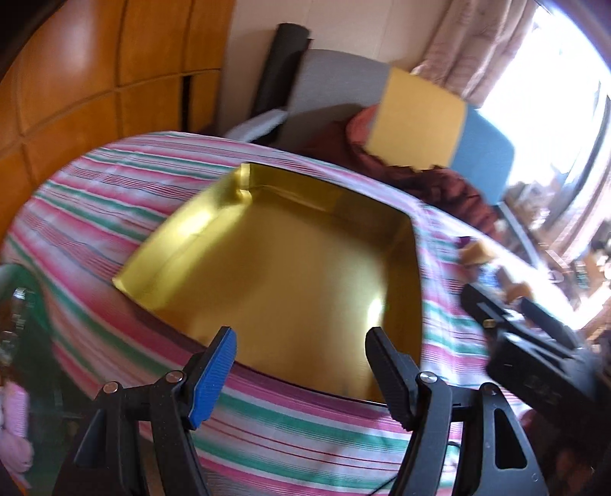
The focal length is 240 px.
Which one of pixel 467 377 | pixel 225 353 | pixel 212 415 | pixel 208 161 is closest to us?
pixel 225 353

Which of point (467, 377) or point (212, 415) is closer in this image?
point (212, 415)

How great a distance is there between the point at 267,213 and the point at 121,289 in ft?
0.741

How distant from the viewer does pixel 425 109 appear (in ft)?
2.360

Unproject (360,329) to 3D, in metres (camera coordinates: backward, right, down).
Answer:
(-0.238, 0.064, 0.068)

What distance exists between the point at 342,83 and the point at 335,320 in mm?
972

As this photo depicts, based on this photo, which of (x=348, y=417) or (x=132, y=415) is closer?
(x=132, y=415)

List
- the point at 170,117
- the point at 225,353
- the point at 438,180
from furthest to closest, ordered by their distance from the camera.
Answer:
the point at 170,117 > the point at 438,180 > the point at 225,353

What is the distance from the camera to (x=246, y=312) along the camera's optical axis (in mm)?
227

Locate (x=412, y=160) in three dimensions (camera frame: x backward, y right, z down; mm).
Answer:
(-858, 488, -460)

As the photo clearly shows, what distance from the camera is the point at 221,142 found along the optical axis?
0.494m

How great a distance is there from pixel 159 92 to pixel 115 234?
81.9 cm

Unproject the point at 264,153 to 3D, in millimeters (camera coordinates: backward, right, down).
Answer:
(-475, -80, -250)

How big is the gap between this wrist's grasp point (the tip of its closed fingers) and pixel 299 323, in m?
0.103

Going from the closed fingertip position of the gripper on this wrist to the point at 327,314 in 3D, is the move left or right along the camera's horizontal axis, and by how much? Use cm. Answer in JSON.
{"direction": "right", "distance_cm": 3.0}

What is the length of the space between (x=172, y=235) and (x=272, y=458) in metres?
0.242

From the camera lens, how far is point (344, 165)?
699 millimetres

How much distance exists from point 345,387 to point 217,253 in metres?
0.204

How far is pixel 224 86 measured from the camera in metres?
1.020

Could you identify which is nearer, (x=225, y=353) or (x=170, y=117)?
(x=225, y=353)

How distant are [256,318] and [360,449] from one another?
0.160 m

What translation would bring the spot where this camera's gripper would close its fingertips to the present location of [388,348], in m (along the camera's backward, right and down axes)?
(0.039, 0.038, 0.001)

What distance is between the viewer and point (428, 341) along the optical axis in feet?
0.781

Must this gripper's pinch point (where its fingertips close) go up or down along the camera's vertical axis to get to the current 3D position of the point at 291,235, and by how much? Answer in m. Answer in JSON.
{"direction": "up", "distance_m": 0.076}

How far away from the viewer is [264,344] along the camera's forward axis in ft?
0.685

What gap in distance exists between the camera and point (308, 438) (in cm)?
15.5

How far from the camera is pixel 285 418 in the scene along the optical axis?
0.540 feet
